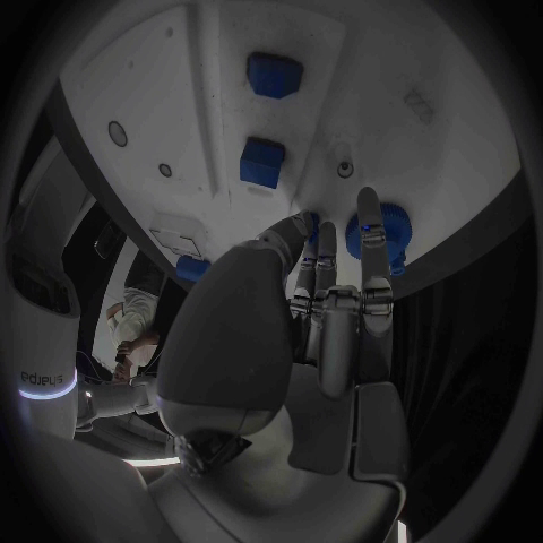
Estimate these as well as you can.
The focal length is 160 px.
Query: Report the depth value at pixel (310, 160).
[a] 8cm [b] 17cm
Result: a
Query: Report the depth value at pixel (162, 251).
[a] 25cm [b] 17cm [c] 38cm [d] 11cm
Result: a
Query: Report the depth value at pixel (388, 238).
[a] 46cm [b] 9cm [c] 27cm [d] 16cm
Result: b
